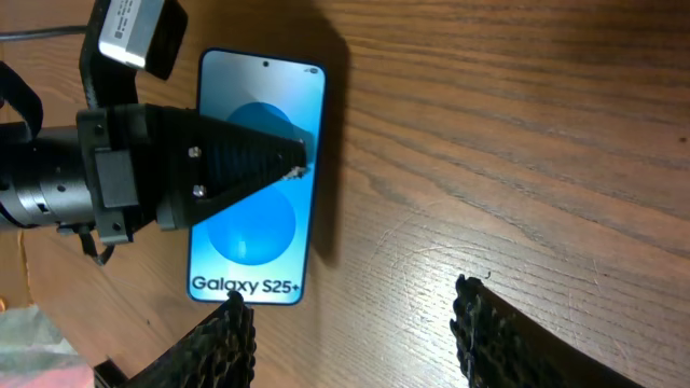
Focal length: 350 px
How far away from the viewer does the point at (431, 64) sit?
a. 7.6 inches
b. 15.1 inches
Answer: a.
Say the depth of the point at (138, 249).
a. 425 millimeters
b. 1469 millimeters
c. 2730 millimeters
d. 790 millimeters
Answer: a.
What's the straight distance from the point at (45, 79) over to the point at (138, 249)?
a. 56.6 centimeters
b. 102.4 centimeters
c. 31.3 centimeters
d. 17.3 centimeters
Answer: c.
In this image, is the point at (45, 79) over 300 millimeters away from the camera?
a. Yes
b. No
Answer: a.
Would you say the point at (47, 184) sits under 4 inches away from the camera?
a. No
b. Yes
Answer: a.
